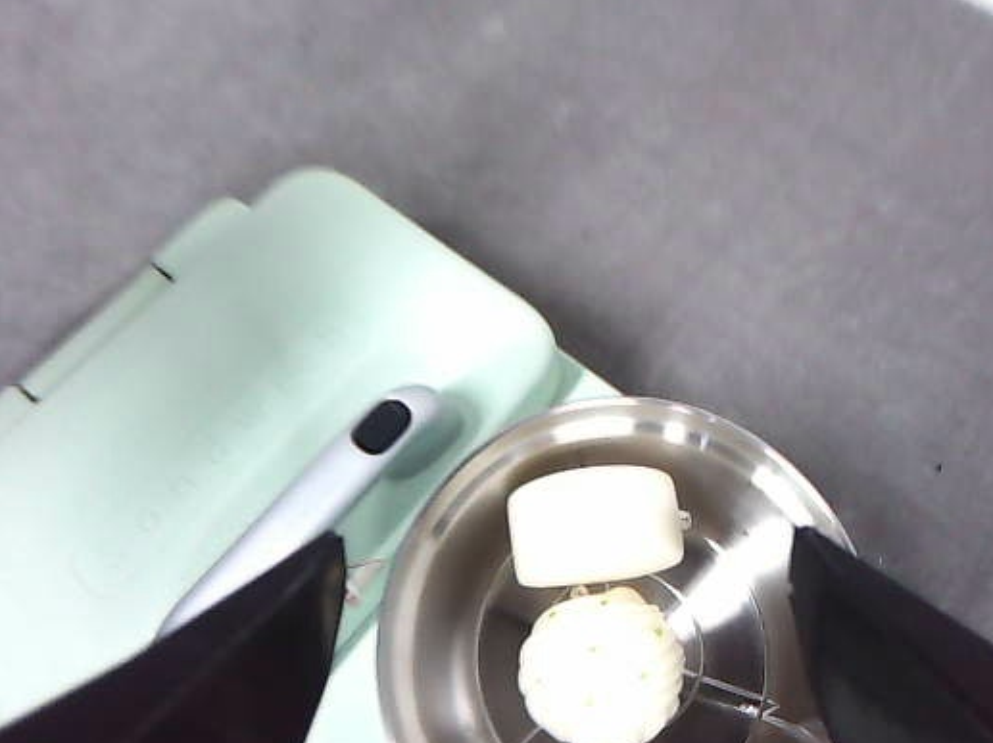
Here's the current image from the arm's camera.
Question: Relative to my gripper, is the smooth pillow-shaped white bun on the left or the right?
Answer: right

Question: I need the approach-axis distance from the fingertips to the smooth pillow-shaped white bun. Measure in cm.
Answer: 15.2 cm

